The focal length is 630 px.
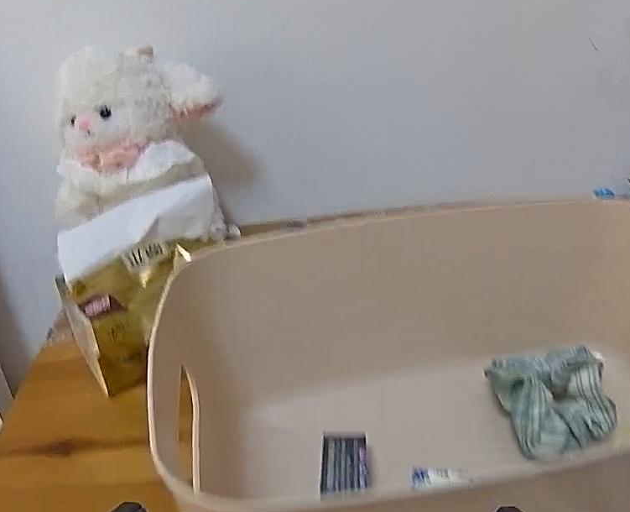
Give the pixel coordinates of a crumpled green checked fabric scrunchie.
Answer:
(552, 400)

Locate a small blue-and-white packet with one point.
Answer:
(439, 476)

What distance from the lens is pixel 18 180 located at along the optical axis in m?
0.644

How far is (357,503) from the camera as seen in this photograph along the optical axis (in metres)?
0.174

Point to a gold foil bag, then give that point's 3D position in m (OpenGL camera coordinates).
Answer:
(120, 321), at (-0.136, -0.043, -0.425)

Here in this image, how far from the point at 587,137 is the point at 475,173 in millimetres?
141

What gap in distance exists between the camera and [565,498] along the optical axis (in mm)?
187

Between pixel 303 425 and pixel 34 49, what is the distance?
18.94 inches

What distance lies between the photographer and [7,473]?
0.367m

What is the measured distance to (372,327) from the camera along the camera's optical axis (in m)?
0.383

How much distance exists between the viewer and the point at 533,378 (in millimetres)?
341

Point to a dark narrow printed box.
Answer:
(344, 463)

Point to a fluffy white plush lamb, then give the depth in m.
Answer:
(128, 153), 0.529 m

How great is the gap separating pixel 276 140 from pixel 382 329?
32.5cm

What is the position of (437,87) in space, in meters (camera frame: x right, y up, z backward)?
(0.126, 0.179, -0.634)

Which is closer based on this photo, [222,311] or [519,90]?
[222,311]

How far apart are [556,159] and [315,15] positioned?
1.010 ft

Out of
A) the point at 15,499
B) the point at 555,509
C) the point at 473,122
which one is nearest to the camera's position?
the point at 555,509

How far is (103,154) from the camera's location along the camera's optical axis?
0.527 m

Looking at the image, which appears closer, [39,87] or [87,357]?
[87,357]

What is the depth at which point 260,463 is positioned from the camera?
1.162ft

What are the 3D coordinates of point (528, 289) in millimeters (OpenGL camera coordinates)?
(137, -18, -388)
